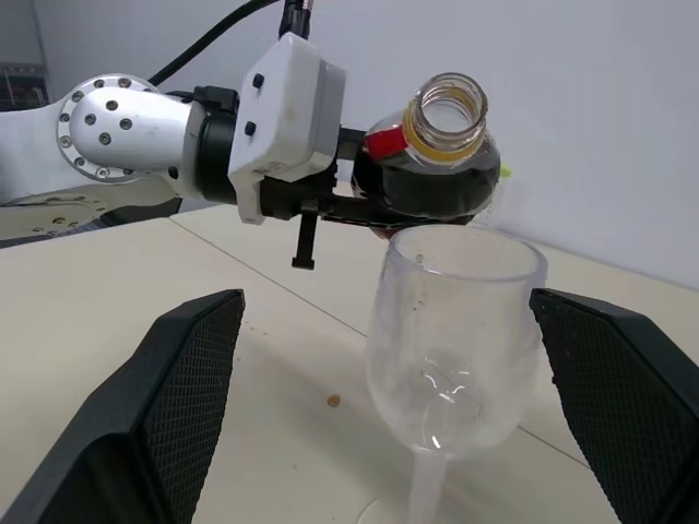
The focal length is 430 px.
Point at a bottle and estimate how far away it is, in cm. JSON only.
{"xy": [428, 161], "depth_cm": 17.6}
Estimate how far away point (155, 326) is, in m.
0.076
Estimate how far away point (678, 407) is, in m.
0.060
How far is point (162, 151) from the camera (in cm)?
20.8
